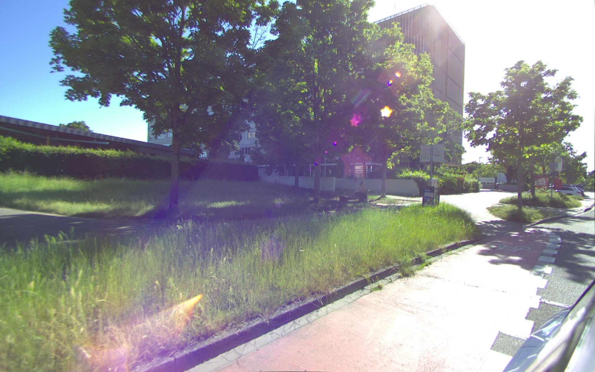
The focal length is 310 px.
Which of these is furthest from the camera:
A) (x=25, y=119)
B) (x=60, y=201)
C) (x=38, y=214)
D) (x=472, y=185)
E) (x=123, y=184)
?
(x=472, y=185)

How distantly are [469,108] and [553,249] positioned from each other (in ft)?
36.9

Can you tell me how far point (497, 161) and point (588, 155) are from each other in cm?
2142

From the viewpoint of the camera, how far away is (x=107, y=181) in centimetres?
1939

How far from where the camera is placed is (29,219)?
793cm

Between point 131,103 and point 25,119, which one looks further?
point 25,119

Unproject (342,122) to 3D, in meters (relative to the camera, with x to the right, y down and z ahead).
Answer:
(1.90, -2.25, 11.98)

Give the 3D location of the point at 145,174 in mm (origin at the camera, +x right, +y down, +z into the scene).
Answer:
(-11389, -572, 23657)

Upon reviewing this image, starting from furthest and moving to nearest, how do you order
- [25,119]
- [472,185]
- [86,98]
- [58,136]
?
1. [472,185]
2. [58,136]
3. [25,119]
4. [86,98]

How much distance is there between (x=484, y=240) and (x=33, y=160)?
2348 centimetres

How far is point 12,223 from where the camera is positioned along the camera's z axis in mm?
7346

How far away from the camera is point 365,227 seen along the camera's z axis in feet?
20.0

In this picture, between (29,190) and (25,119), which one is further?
(25,119)

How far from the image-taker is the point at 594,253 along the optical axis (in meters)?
6.57

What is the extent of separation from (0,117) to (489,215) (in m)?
31.6

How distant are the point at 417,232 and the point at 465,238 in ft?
6.63

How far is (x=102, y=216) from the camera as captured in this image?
9006mm

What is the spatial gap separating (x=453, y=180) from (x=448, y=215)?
2517cm

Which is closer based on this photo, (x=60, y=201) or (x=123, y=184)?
(x=60, y=201)

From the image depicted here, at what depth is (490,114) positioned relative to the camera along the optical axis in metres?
15.3

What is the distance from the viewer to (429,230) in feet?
24.1

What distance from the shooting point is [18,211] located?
907 cm

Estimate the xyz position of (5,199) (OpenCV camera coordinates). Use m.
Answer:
(-10.09, 0.57, 10.78)
